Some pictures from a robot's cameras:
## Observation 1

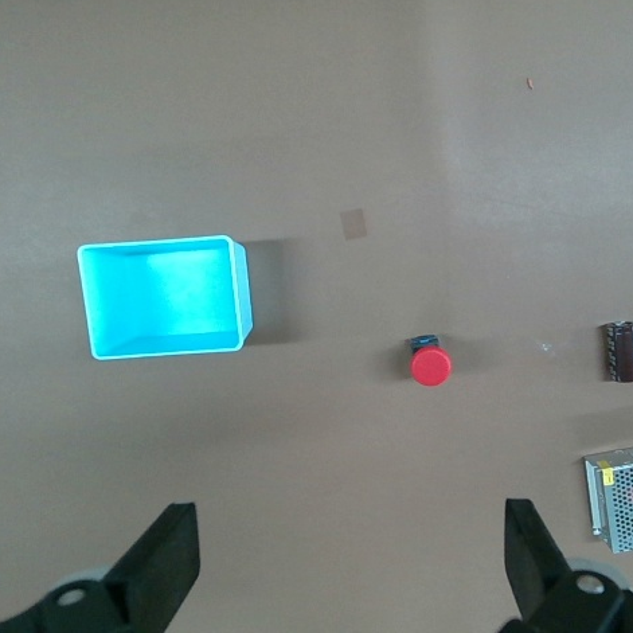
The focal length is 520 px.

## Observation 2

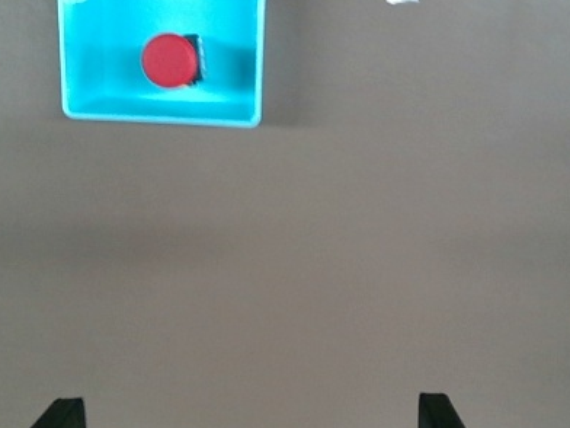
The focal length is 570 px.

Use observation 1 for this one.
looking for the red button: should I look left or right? right
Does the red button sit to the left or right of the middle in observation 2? left
